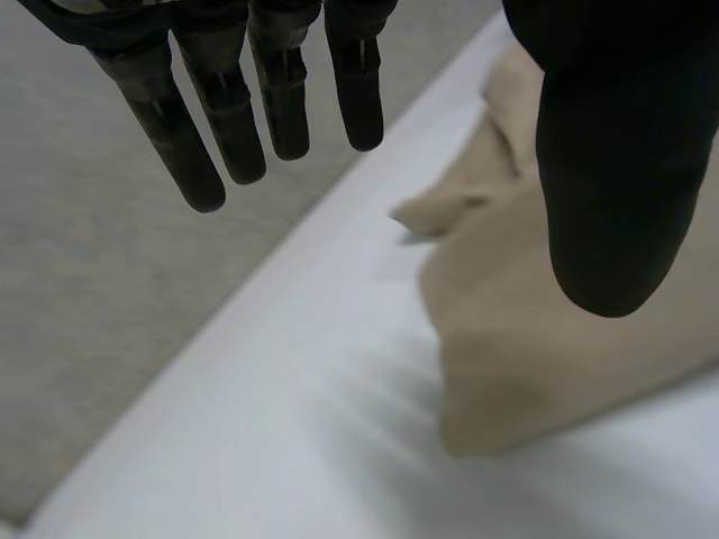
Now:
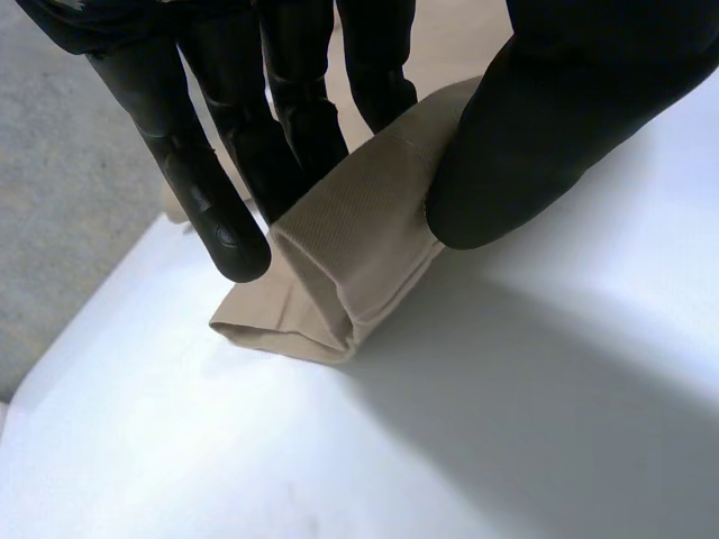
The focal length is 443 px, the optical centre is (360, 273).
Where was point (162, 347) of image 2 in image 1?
[219, 472]
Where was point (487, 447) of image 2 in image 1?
out of view
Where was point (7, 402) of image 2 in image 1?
[20, 526]
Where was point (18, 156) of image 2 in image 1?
[82, 269]
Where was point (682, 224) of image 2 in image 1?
out of view
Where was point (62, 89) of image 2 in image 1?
[132, 208]
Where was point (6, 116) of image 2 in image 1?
[79, 232]
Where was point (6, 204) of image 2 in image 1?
[62, 314]
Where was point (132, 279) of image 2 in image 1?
[176, 392]
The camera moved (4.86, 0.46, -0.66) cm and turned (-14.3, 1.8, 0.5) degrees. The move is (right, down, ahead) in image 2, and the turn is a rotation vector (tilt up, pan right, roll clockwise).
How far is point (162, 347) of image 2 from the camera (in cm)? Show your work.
Same point in image 1: (219, 472)
Lens distortion: small
With the camera's turn undone = (219, 472) rotated by (14.3, -1.8, -0.5) degrees = (216, 353)
Parallax in x = 216 - 162 = 54 px
Pixels from centre = 216 - 360 = -144 px
Depth = (focal length × move right - pixels from centre × move ahead) / parallax = (443 × 4.86 - (-144) × (-0.66)) / 54 = (2152.98 - 95.04) / 54 = 2057.94 / 54 = 38.1 cm
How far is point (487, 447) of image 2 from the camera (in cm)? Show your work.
Same point in image 1: out of view, so can't triangulate
Depth by eye ≈ 17.5 cm
